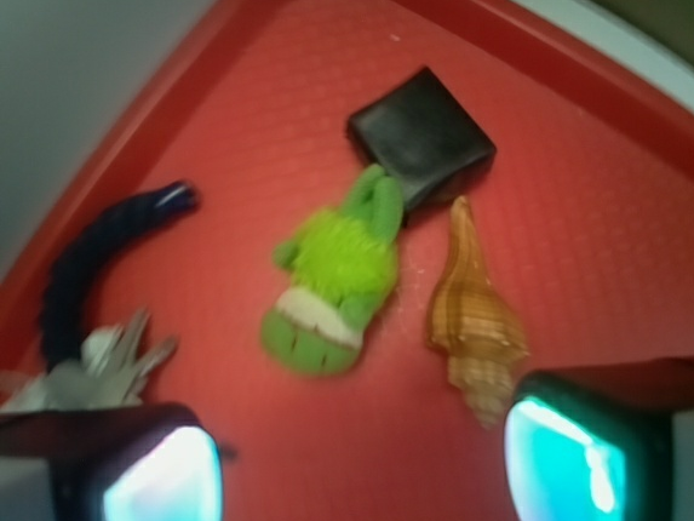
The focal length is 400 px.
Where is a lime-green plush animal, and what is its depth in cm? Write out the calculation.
Pixel: (340, 258)
Endpoints: (285, 363), (384, 171)
Size in the image = √((384 - 285)² + (363 - 171)²) = 216 px
Real size ≈ 7.6 cm
Distance = focal length × real size / size in the image = 400 × 7.6 / 216 = 14.1 cm
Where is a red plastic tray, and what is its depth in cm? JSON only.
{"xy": [625, 222], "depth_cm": 16.3}
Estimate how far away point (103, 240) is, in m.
0.16
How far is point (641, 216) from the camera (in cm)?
16.3
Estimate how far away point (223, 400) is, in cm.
16.2
